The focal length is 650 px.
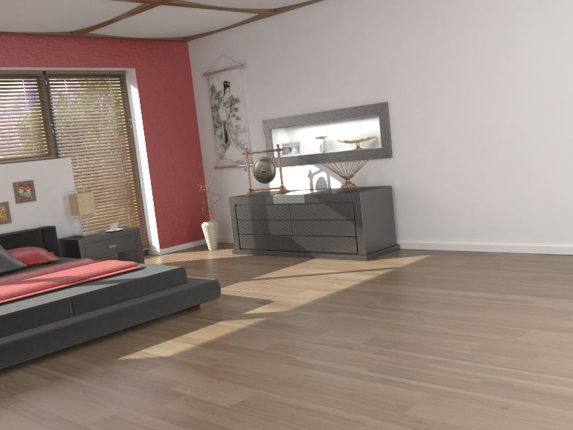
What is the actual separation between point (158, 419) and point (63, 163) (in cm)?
430

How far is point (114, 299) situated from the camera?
424 centimetres

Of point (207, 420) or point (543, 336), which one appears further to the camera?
point (543, 336)

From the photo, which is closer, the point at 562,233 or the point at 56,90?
the point at 562,233

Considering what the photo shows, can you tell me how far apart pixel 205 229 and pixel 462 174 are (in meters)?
2.96

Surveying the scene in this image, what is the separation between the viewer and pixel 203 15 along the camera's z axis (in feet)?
19.9

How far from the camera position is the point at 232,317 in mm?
4310

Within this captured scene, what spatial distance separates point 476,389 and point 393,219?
11.3 feet

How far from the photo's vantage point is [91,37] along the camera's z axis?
21.5 feet

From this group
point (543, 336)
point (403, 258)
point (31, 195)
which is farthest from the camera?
point (31, 195)

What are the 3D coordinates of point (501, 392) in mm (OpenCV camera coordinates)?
(878, 727, 2673)

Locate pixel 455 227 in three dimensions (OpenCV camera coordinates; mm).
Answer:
(1487, 108, 5780)

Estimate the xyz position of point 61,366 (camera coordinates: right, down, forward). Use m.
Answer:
(-1.27, 0.86, 3.64)

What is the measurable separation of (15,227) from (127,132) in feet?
5.95

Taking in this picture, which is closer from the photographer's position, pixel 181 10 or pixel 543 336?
pixel 543 336

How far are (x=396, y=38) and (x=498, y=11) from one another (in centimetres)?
94

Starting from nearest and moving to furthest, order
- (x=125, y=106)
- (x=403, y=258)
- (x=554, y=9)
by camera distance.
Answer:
(x=554, y=9) < (x=403, y=258) < (x=125, y=106)

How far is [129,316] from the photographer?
413 centimetres

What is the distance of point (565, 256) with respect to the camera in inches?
201

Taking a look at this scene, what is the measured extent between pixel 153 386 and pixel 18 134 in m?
4.17

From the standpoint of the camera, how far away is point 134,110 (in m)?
7.34

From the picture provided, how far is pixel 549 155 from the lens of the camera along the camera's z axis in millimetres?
5148

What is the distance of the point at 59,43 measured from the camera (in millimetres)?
6547
